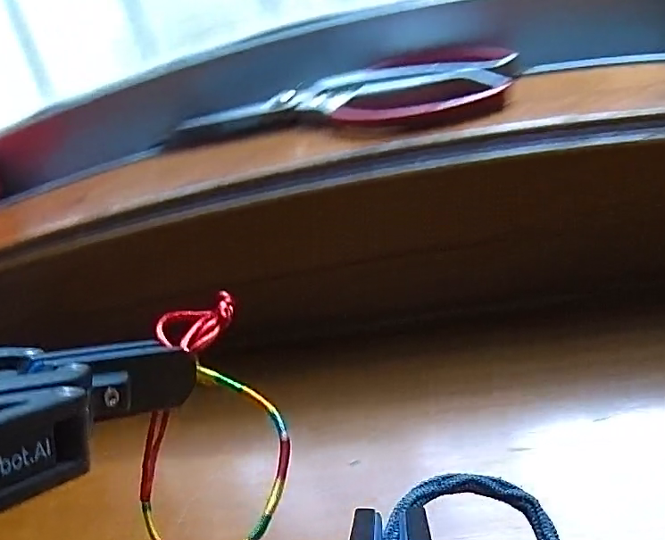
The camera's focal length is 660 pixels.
Which lies at a shorter distance from the camera: the surface at (243, 90) or the surface at (473, 196)?
surface at (473, 196)
What's the depth of the surface at (58, 2) in this frame? Use m.
0.537
Which one's nearer, the surface at (442, 120) or the surface at (154, 45)?
surface at (442, 120)
What's the distance to the surface at (265, 198) from the camera position? Use m.
0.331
Is the separation between the surface at (78, 100) and the camera under 1 m? (yes/no)
Yes
Work out how far the surface at (473, 196) is from the surface at (442, 120). Use m.
0.046
